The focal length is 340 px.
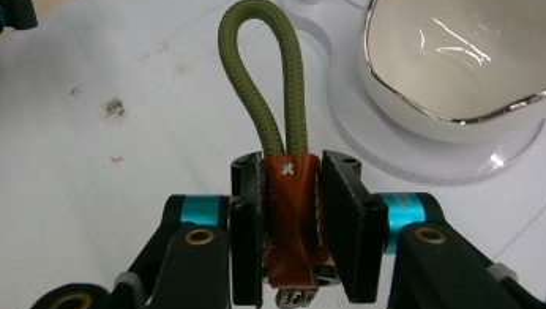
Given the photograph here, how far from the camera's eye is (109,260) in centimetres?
25.6

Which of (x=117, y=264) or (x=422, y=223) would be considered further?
(x=117, y=264)

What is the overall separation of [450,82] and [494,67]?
30 millimetres

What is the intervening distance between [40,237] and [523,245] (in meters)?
0.36

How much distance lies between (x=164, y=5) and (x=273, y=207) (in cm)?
34.7

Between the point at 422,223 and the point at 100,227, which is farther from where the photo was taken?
the point at 100,227

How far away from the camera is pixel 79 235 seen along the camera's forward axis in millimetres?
267

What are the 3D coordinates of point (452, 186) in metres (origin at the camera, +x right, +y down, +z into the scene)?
(0.134, 0.025, 0.263)

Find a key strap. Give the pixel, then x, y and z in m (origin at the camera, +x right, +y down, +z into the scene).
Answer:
(289, 208), at (0.005, 0.016, 0.102)

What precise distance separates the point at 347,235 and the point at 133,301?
50 millimetres

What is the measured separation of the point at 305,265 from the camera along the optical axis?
99mm

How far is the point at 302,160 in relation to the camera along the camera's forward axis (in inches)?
4.19

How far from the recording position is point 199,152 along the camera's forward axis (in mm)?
292

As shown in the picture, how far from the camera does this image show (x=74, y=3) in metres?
0.39

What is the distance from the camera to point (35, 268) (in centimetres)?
25.7

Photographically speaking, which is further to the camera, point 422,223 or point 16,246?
point 16,246

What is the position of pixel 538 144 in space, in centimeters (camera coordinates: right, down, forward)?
(20.4, -0.8, 27.3)

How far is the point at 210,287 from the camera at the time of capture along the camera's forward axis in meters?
0.05
